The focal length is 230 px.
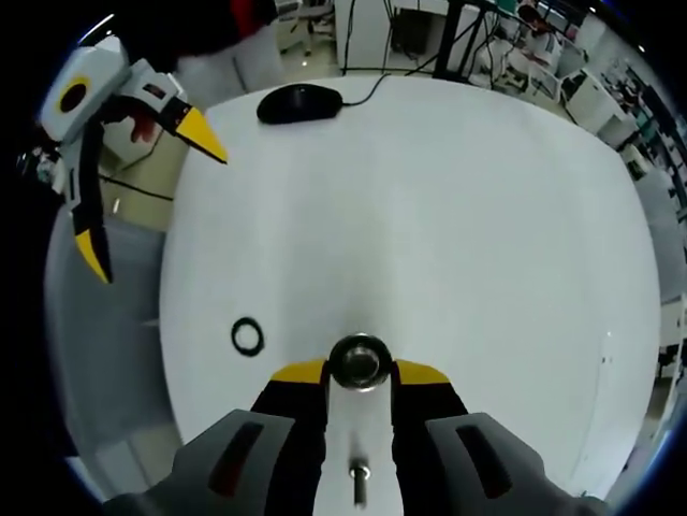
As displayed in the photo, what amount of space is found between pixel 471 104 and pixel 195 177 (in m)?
0.404

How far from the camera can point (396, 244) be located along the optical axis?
199 mm

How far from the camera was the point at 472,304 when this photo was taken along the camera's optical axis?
0.184 metres

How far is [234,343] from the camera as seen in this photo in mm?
180

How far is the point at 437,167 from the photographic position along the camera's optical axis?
0.716ft

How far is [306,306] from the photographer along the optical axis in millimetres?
188

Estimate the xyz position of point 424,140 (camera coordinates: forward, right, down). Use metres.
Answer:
(0.228, 0.085, -0.143)

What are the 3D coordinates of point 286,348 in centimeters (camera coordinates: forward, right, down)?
(17.9, -5.5, 7.3)

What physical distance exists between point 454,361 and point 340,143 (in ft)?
0.813

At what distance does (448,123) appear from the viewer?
0.773ft

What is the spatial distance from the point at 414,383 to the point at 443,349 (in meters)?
0.114

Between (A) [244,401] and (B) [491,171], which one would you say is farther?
(B) [491,171]

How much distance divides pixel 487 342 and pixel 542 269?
111mm

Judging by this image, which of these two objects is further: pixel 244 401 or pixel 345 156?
pixel 345 156

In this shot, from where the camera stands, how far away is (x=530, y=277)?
0.614ft

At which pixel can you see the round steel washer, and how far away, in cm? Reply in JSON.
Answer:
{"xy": [360, 362], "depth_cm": 12.1}

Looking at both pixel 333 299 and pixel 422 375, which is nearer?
pixel 422 375

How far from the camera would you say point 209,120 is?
0.839ft
